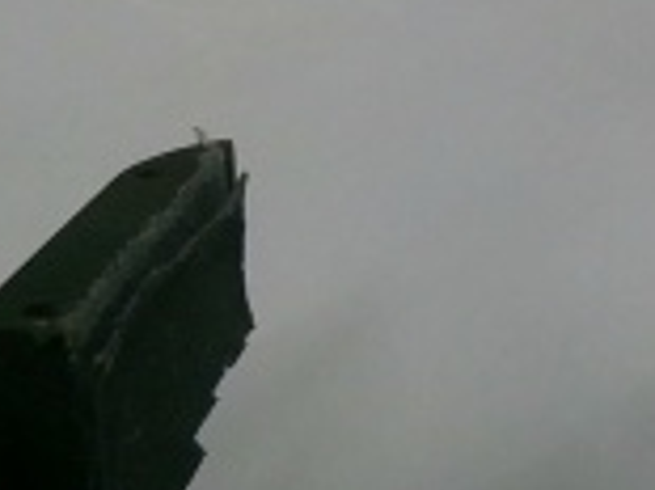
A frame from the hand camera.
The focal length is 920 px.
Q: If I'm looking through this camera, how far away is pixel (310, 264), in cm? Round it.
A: 18 cm.
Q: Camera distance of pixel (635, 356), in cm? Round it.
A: 16 cm.
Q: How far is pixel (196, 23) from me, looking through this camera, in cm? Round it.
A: 24 cm.
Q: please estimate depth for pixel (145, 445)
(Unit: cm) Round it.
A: 8 cm.
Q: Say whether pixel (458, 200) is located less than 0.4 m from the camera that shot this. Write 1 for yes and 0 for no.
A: 1
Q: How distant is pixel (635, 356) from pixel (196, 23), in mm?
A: 145 mm.
